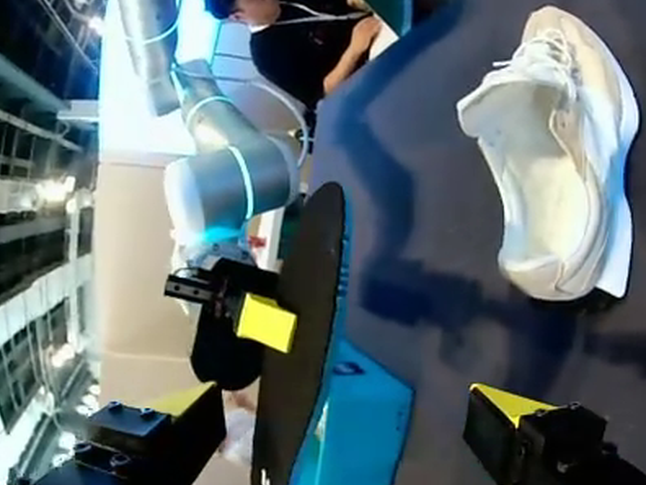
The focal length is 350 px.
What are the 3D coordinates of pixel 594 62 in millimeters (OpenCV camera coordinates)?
(222, -156, 191)

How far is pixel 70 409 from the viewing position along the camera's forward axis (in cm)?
512.7

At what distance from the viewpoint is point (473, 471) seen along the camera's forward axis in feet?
1.064

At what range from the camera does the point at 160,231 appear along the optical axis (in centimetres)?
226.7

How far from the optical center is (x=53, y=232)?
5413 mm

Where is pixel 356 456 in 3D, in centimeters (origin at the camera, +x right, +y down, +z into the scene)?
(4.5, 31.5, 43.8)

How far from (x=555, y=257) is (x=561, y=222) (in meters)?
0.060

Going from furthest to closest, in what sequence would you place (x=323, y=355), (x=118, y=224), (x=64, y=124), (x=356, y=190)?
1. (x=64, y=124)
2. (x=118, y=224)
3. (x=356, y=190)
4. (x=323, y=355)

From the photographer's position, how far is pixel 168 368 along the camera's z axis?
97.87 inches

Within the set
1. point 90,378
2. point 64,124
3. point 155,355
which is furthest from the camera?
point 90,378

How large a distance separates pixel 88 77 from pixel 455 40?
6.678m

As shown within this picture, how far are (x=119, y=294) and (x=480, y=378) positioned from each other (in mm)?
2620

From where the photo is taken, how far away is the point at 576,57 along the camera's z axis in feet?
0.665

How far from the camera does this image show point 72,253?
572.2 centimetres

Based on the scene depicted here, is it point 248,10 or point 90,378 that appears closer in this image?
point 248,10

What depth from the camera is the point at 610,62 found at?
0.621 ft

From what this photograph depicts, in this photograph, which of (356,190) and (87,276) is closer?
(356,190)

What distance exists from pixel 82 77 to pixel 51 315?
180.74 inches

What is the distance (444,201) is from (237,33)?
175.4 centimetres

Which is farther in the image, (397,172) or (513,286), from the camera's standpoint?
(397,172)

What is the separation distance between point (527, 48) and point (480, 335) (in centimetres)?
31.3

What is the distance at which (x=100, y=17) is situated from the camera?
13.467 feet

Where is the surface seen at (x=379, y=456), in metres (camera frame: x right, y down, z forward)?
(0.082, 0.329, 0.453)
